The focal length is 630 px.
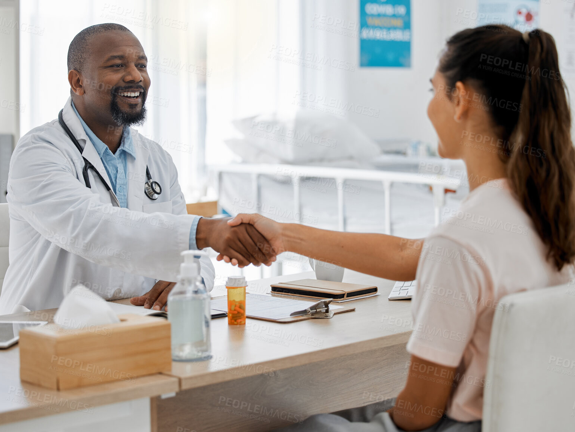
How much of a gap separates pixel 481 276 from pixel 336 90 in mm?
4027

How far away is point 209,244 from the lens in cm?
160

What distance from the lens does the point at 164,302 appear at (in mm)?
1507

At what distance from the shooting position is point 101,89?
196 cm

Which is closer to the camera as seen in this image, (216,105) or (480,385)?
(480,385)

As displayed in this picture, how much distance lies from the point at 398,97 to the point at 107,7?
2711 millimetres

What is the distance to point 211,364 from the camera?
3.55 ft

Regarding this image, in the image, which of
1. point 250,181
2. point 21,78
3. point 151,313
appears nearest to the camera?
point 151,313

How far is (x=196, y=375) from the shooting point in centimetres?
102

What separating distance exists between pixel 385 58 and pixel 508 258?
439cm

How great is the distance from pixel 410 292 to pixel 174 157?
248cm

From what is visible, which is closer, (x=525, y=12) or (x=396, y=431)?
(x=396, y=431)

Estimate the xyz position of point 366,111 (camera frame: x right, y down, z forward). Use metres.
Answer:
(0.65, -0.85, 5.16)

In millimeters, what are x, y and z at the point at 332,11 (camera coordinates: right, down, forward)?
(344, -1552, 4807)

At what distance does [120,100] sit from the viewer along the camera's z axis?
1971 mm

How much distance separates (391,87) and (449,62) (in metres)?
4.23

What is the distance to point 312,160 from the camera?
3.89m

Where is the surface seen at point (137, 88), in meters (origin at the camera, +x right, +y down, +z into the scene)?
(-0.48, -0.41, 2.03)

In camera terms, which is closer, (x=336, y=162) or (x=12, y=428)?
(x=12, y=428)

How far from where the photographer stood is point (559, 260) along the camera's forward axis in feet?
3.53

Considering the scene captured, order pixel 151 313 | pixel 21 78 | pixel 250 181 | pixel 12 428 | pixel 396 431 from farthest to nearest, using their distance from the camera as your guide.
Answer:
pixel 250 181, pixel 21 78, pixel 151 313, pixel 396 431, pixel 12 428

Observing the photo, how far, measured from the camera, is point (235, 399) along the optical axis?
148 centimetres

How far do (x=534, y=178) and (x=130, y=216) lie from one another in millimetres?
943
